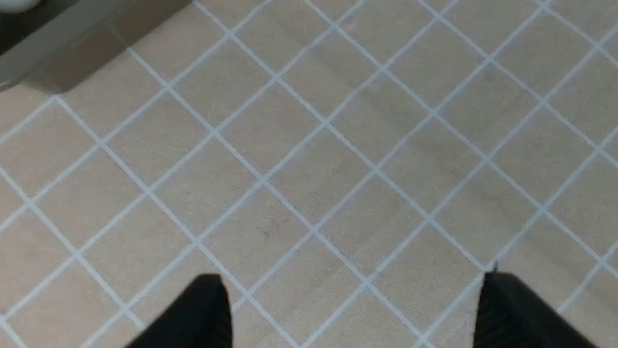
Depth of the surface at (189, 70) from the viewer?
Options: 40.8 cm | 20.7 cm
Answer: 40.8 cm
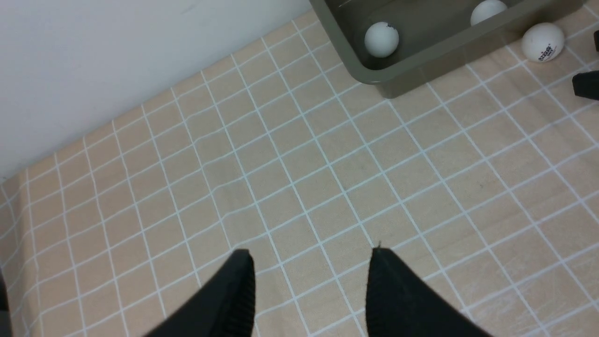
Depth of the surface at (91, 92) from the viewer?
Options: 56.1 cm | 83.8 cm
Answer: 56.1 cm
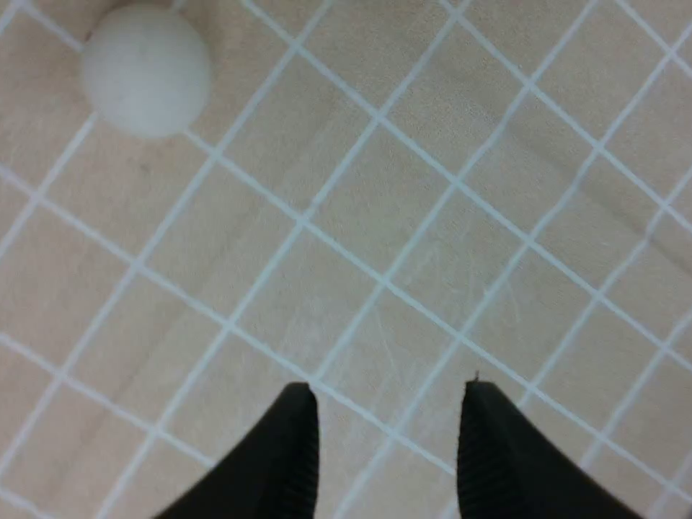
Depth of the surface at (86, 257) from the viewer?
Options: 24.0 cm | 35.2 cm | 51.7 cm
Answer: 24.0 cm
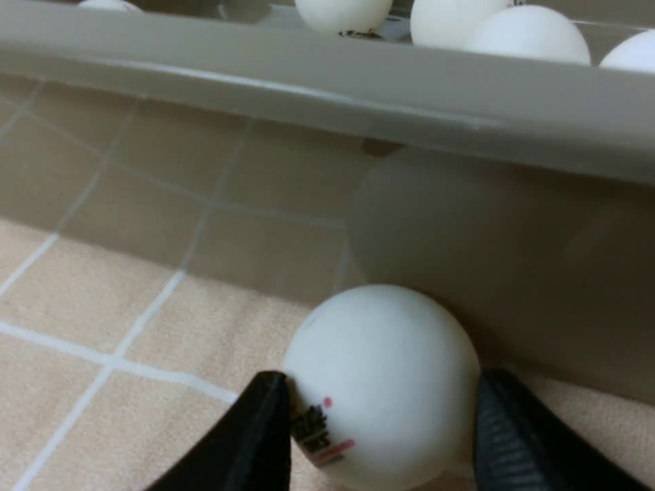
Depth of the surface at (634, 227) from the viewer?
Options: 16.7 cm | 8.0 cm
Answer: 8.0 cm
